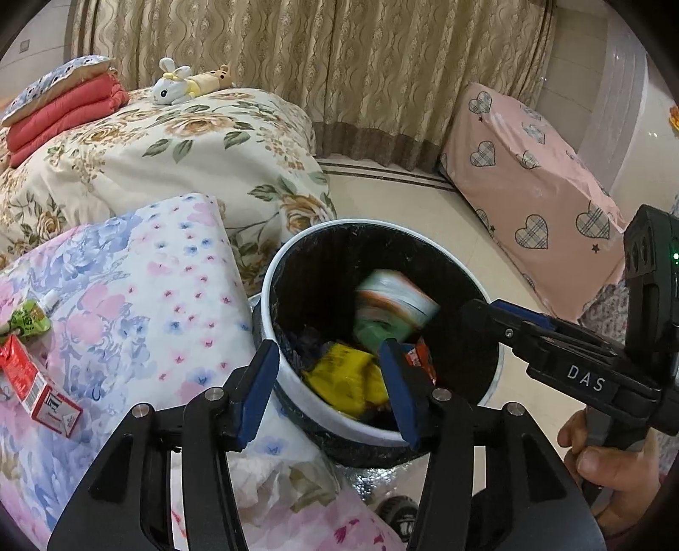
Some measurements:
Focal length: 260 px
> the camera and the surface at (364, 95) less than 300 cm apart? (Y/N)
Y.
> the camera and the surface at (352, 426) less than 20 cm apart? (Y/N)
Y.
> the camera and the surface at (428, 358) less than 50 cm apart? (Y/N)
Y.
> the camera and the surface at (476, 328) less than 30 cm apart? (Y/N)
Y.
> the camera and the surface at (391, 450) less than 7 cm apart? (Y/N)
N.
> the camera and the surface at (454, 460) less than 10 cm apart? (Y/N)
Y.
